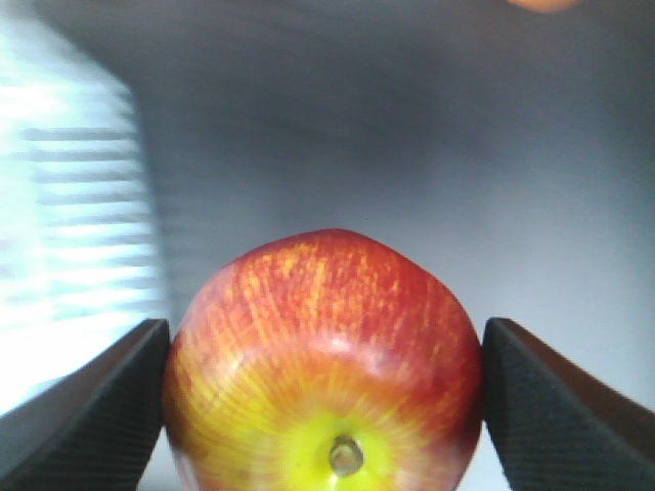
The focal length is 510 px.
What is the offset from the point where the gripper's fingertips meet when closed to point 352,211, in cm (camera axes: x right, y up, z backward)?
(1.4, 4.4, -18.9)

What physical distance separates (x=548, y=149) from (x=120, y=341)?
0.317 m

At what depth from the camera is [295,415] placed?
3.06 inches

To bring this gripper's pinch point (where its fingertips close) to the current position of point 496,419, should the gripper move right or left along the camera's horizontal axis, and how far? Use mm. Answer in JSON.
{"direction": "right", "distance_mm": 37}

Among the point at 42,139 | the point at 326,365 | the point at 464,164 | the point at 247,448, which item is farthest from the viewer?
the point at 464,164

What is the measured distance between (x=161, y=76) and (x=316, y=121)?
0.296ft

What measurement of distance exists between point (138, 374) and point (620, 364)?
0.309m

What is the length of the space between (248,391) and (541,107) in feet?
1.069

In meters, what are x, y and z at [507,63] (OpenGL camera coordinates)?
(0.110, 0.106, -0.321)

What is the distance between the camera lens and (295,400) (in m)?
0.082

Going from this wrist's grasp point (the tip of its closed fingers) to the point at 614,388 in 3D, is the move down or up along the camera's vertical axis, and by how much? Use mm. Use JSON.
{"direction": "down", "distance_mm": 64}

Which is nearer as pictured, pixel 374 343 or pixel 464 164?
pixel 374 343

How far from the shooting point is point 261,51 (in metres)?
0.293

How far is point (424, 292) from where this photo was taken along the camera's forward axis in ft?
0.367

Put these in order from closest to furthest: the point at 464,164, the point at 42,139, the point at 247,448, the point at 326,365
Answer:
the point at 247,448 → the point at 326,365 → the point at 42,139 → the point at 464,164

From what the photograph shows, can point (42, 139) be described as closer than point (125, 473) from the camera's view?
No

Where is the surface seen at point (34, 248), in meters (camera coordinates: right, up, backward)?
(-0.157, -0.007, -0.273)

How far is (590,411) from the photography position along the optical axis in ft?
0.270

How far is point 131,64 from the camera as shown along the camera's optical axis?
28.6 centimetres

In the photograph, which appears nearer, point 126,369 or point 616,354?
point 126,369

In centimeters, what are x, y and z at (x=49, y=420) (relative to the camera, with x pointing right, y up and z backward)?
(-4.4, -3.0, -8.2)

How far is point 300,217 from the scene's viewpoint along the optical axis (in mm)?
303

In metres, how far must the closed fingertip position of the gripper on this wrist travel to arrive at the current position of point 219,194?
0.189

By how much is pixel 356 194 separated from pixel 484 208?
0.083 m

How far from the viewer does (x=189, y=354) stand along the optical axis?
0.358ft

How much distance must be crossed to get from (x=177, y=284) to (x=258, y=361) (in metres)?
0.204

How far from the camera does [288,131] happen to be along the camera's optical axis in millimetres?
295
